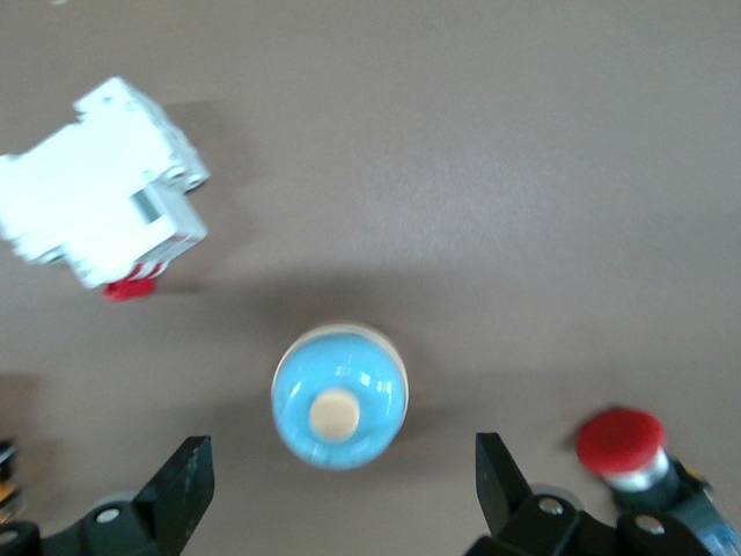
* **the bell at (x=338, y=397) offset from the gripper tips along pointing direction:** 22mm
